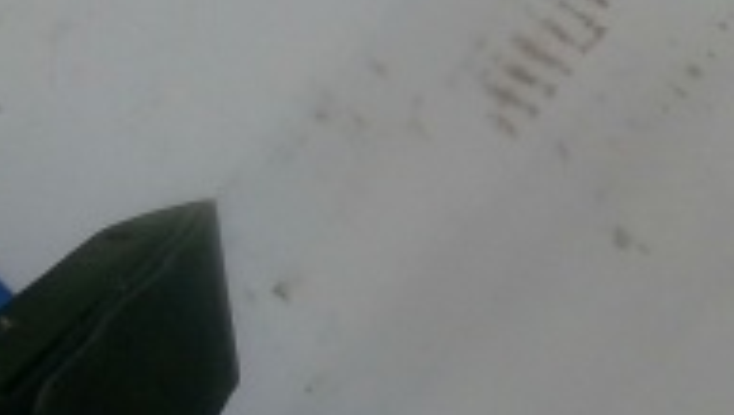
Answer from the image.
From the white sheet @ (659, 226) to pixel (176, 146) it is twenty-one centimetres.
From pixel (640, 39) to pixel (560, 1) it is four centimetres.
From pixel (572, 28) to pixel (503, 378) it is fifteen centimetres.
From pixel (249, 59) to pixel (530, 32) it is twelve centimetres.
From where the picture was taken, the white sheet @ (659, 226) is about thirty-two centimetres away.
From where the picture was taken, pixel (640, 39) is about thirty-three centimetres away.
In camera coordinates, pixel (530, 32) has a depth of thirty-four centimetres.
